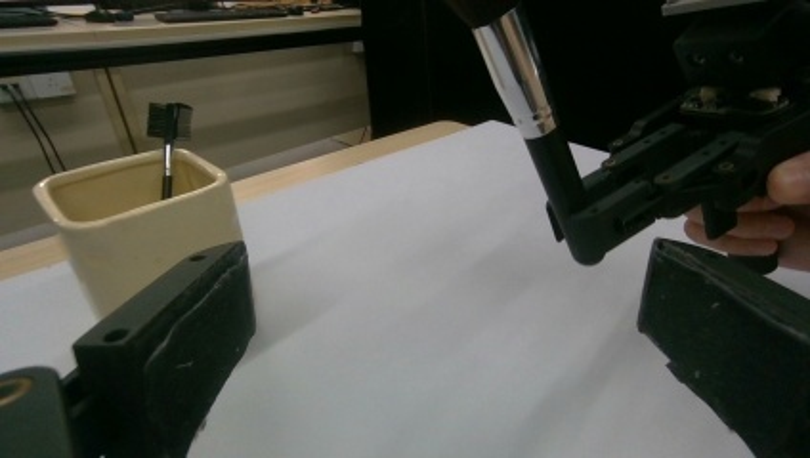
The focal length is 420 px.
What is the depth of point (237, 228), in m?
0.249
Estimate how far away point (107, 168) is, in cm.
24.7
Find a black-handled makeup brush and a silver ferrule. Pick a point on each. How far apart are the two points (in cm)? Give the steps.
Black-handled makeup brush: pixel (170, 115), depth: about 25.9 cm
Silver ferrule: pixel (505, 39), depth: about 15.0 cm
Difference in the image plane: about 18.4 cm
Depth difference = 25.9 - 15.0 = 10.9 cm
Total distance = sqrt(difference in the image plane^2 + depth difference^2) = sqrt(18.4^2 + 10.9^2) = 21.4 cm
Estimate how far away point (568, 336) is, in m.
0.280
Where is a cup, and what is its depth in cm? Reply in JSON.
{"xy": [130, 233], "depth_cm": 19.9}
